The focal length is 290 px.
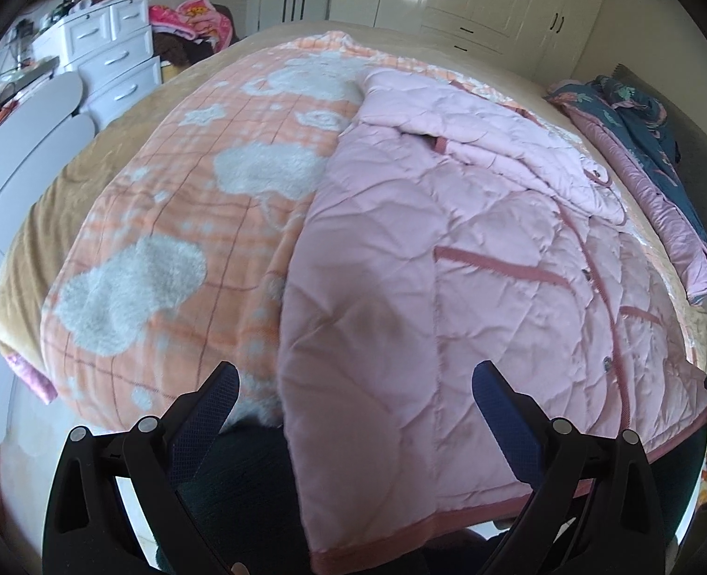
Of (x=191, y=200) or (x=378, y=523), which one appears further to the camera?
(x=191, y=200)

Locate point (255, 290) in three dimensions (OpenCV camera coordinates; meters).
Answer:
(-0.063, 0.002, 0.177)

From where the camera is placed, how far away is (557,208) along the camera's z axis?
0.983ft

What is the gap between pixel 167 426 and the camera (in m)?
0.062

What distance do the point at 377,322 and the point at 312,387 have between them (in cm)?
5.3

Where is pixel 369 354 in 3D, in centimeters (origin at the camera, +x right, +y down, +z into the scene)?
(0.8, 3.4, 14.4)

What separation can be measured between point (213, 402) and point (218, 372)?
1.2cm

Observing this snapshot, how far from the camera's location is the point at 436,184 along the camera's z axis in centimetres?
24.4

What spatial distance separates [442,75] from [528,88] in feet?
3.058

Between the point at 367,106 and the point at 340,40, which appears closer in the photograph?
the point at 367,106

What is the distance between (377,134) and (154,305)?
0.266m

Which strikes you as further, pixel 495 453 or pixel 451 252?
pixel 451 252

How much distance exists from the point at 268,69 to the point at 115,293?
0.510 meters

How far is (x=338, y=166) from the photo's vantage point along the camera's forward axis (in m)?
0.229

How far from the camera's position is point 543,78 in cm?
177.0

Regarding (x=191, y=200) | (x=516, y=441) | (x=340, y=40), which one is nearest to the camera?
(x=516, y=441)

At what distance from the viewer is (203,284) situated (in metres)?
0.177

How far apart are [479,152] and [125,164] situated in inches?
16.92

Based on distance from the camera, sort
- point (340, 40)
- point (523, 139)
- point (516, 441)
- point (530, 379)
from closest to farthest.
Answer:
point (516, 441)
point (530, 379)
point (523, 139)
point (340, 40)

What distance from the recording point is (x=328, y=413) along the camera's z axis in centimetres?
11.2

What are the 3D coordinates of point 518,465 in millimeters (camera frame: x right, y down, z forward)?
(48, 52, 62)

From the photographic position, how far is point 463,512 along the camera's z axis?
0.395ft

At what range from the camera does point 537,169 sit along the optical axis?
0.279 m
